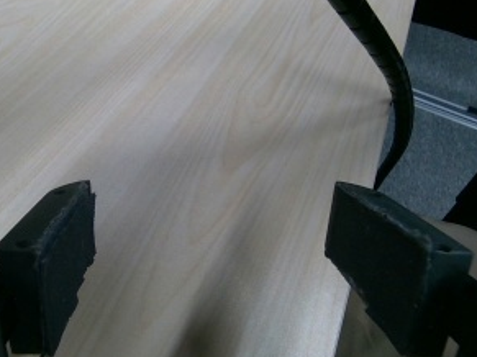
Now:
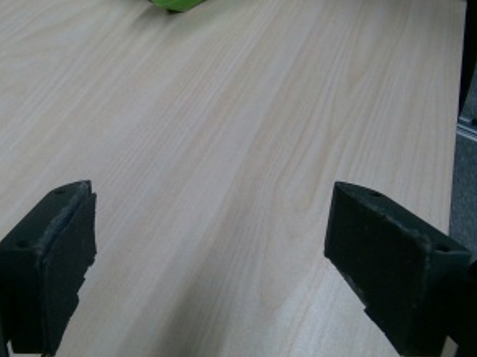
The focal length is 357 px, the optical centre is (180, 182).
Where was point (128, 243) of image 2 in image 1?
[115, 124]
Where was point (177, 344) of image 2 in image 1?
[152, 190]
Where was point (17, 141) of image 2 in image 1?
[26, 56]
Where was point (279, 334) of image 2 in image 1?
[235, 186]
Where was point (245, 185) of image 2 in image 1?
[213, 88]
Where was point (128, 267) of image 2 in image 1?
[114, 140]
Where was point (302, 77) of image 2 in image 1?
[268, 14]
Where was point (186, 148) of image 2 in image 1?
[165, 62]
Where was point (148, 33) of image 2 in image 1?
out of view
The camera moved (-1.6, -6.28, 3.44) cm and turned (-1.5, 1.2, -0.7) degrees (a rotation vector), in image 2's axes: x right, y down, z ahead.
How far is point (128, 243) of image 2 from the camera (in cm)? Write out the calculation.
Match in image 1: (115, 124)
Lens distortion: small
Without the rotation = (115, 124) rotated by (1.5, -1.2, 0.7) degrees = (108, 113)
Disparity in y = 113 - 243 = -130 px
Pixels from centre = 113 - 182 = -69 px
Depth = (focal length * move down - pixels from centre * move ahead) / disparity = (357 * (-6.28) - (-69) * 3.44) / (-130) = (-2241.96 - (-237.36)) / (-130) = -2004.6 / (-130) = 15.4 cm
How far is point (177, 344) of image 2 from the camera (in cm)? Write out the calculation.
Match in image 1: (152, 190)
Lens distortion: small
Without the rotation = (152, 190) rotated by (1.5, -1.2, 0.7) degrees = (144, 180)
Disparity in y = 180 - 344 = -164 px
Pixels from centre = 180 - 182 = -2 px
Depth = (focal length * move down - pixels from centre * move ahead) / disparity = (357 * (-6.28) - (-2) * 3.44) / (-164) = (-2241.96 - (-6.88)) / (-164) = -2235.08 / (-164) = 13.6 cm
